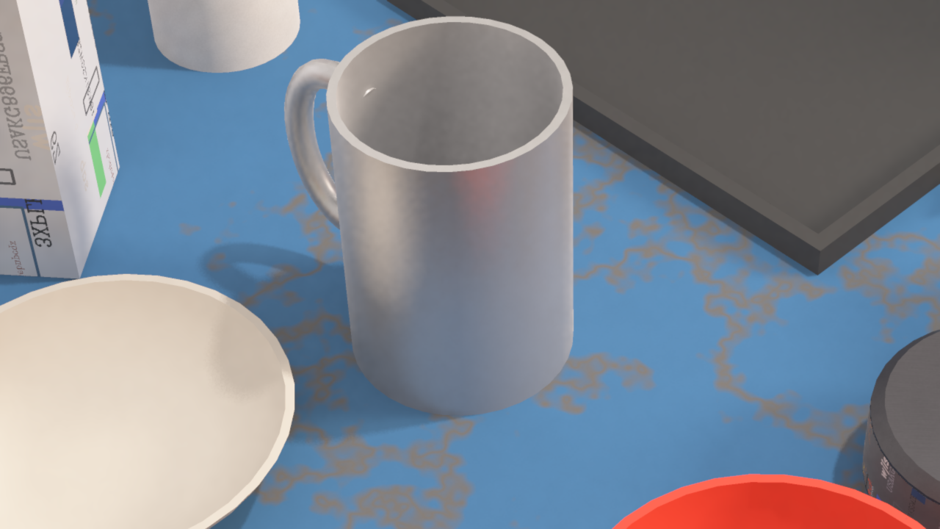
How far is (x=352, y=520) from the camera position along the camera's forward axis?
2.206ft

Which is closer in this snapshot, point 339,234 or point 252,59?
point 339,234

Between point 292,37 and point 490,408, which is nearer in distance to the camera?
point 490,408

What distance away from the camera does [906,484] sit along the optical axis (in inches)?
25.08

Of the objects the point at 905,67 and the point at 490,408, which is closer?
the point at 490,408

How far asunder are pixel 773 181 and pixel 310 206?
0.564ft

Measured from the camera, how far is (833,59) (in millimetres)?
829

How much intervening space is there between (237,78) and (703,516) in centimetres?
30.9

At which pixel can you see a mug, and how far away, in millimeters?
[448,234], 647 millimeters

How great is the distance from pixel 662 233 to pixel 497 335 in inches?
4.32

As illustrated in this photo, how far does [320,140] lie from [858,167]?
204mm

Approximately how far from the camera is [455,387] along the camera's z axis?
69.4 cm

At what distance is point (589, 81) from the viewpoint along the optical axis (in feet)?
2.707

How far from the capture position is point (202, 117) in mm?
822

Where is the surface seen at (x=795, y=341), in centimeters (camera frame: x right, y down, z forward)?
(11.2, 2.6, 72.3)

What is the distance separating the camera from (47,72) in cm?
70.7

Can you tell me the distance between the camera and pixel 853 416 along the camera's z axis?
2.287ft

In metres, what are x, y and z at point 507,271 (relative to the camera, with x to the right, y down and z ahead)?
(0.012, 0.002, 0.663)
